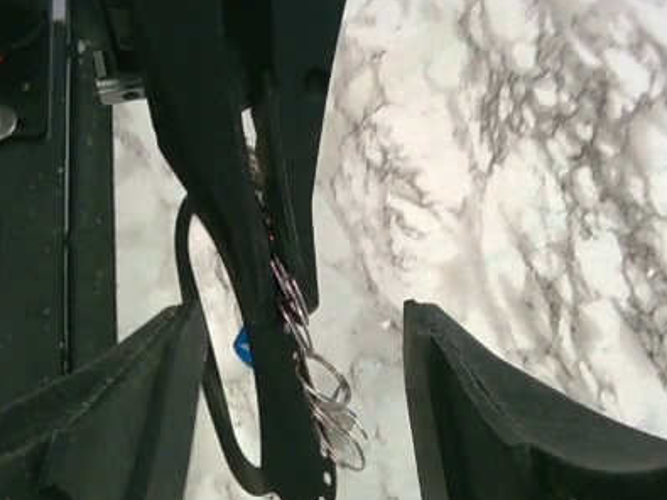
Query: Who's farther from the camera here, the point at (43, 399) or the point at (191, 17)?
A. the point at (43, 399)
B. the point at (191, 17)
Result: B
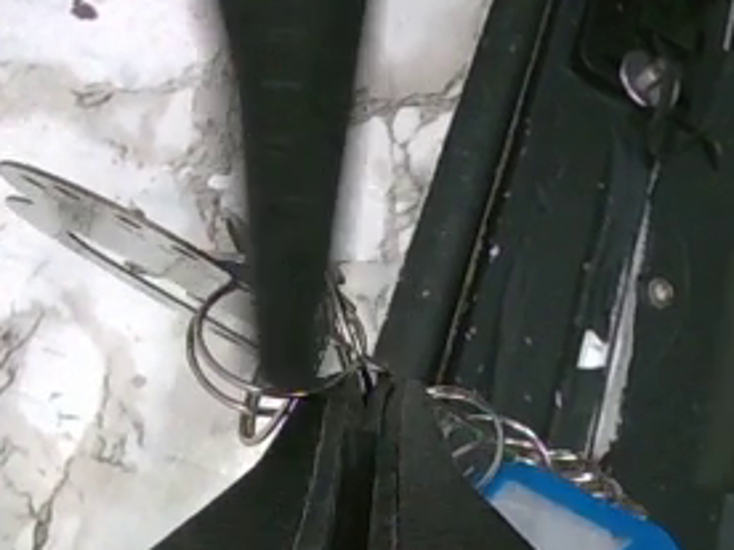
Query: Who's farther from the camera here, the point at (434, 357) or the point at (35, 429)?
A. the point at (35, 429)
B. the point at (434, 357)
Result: B
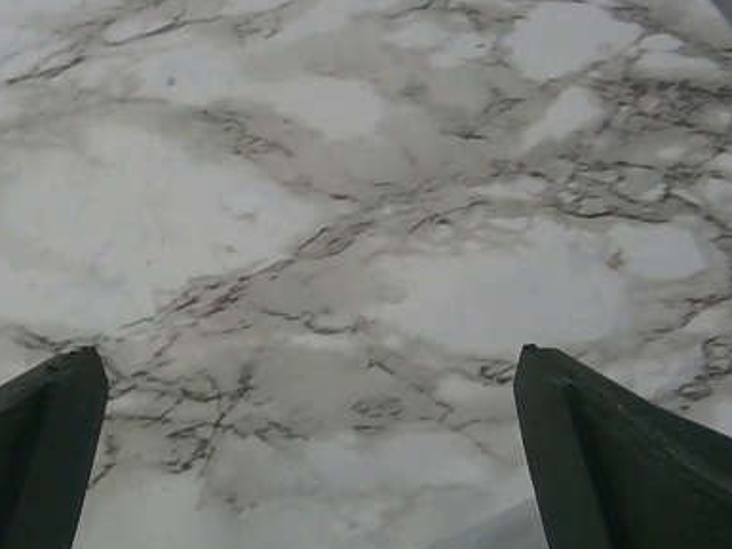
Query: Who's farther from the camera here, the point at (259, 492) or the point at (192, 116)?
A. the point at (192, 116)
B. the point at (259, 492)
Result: A
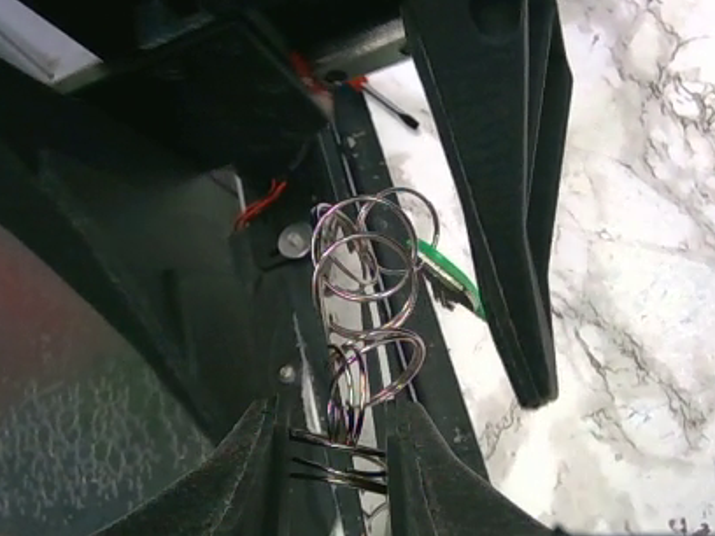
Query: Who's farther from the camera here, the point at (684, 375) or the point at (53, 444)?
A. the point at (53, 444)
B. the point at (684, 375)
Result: A
